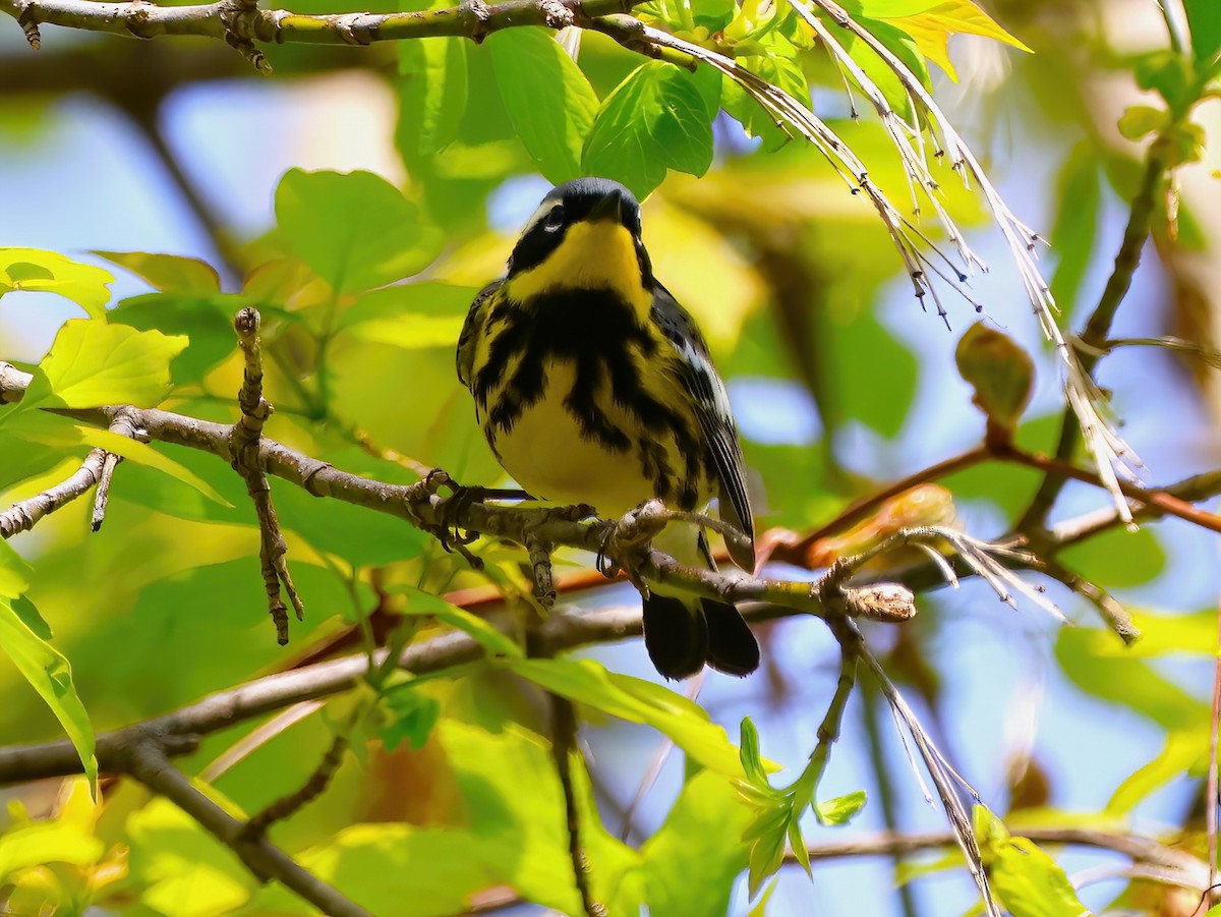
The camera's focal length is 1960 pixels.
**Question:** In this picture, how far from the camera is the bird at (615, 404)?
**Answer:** 0.400 m

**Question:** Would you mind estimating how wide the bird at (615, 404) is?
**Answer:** 0.049 m

